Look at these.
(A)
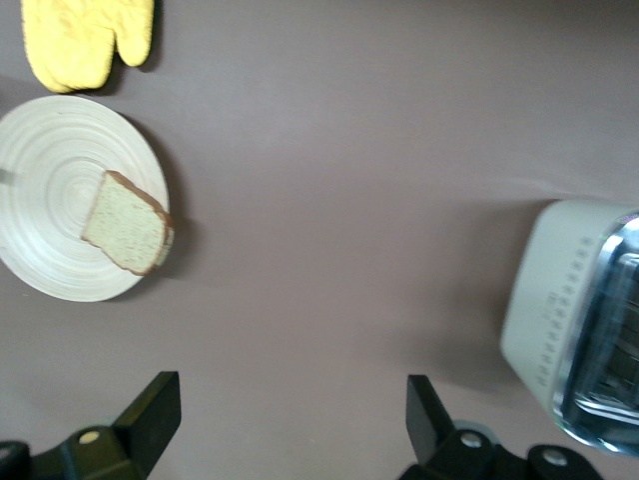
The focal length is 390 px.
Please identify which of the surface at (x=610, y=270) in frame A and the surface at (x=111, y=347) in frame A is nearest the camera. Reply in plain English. Of the surface at (x=111, y=347) in frame A and the surface at (x=610, y=270) in frame A, the one nearer the lens is the surface at (x=610, y=270) in frame A.
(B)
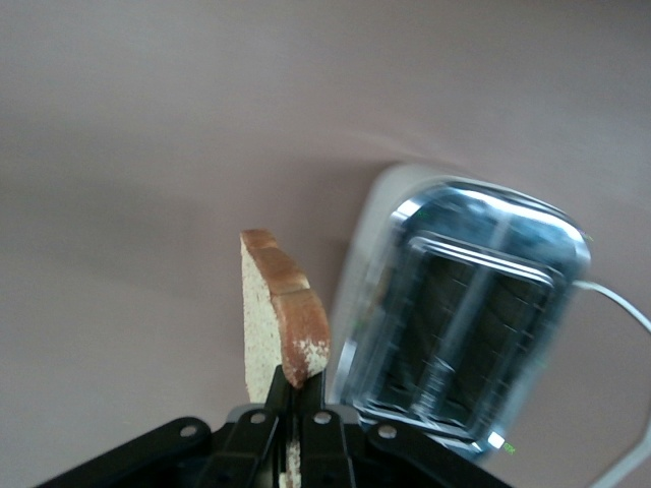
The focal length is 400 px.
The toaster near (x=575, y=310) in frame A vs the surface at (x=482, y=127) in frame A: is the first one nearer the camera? Yes.
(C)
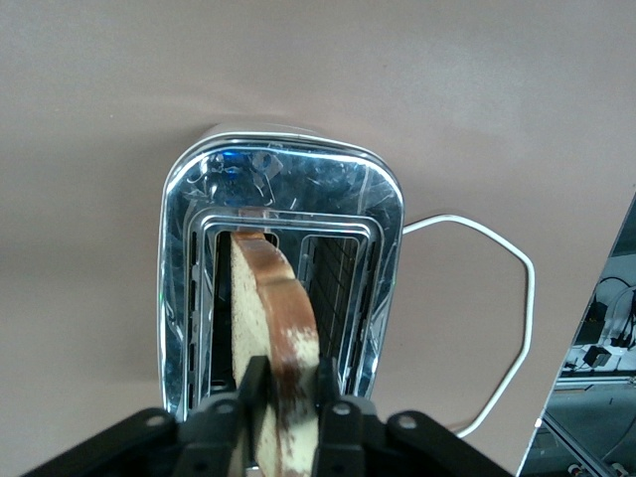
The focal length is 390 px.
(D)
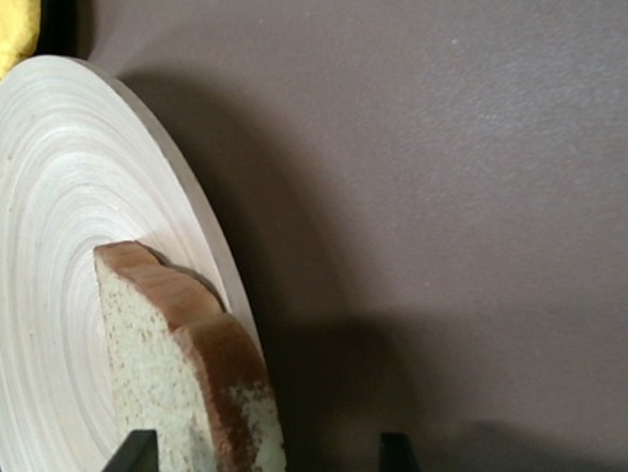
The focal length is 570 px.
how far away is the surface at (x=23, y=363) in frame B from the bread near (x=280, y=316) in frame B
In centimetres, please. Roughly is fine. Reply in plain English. A string stretched from the bread near (x=280, y=316) in frame B to the surface at (x=23, y=363) in frame B would measure 55 centimetres.
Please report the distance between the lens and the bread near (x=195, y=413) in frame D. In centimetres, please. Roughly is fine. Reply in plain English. The image puts the bread near (x=195, y=413) in frame D at a depth of 15 centimetres.
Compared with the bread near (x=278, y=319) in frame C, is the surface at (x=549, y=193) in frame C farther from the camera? Yes.
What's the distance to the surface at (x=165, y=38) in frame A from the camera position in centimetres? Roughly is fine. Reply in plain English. Looking through the camera, the surface at (x=165, y=38) in frame A is about 55 centimetres away.
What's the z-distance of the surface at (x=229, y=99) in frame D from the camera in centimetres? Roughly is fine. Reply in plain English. In camera coordinates, the surface at (x=229, y=99) in frame D has a depth of 22 centimetres.
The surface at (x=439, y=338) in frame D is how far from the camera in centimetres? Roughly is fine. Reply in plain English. Measured from the camera, the surface at (x=439, y=338) in frame D is 17 centimetres away.
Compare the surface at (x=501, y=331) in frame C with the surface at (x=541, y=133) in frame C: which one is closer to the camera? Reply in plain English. Comparing the surface at (x=501, y=331) in frame C and the surface at (x=541, y=133) in frame C, the smaller distance from the camera belongs to the surface at (x=541, y=133) in frame C.
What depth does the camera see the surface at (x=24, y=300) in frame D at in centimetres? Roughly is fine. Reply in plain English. The surface at (x=24, y=300) in frame D lies at roughly 35 centimetres from the camera.
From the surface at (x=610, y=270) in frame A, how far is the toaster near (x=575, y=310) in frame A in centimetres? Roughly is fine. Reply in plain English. The direct distance between the surface at (x=610, y=270) in frame A and the toaster near (x=575, y=310) in frame A works out to 5 centimetres.
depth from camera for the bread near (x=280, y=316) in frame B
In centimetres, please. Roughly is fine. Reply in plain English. Measured from the camera, the bread near (x=280, y=316) in frame B is 16 centimetres away.
